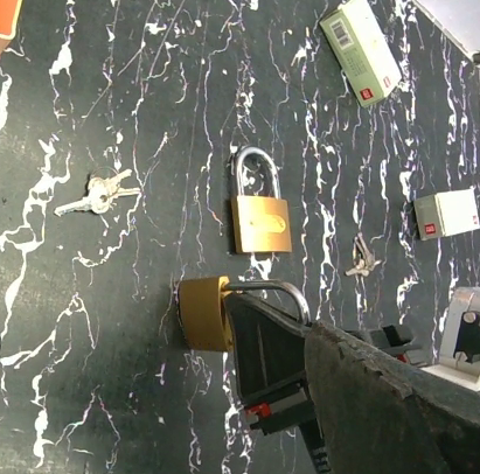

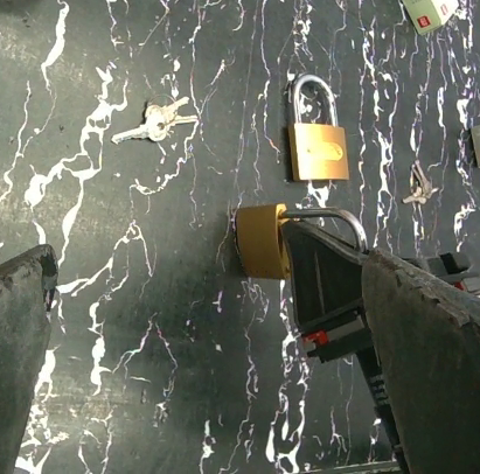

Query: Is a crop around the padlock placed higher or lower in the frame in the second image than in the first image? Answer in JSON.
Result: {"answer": "higher"}
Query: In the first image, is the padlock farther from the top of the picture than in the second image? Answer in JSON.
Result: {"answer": "yes"}
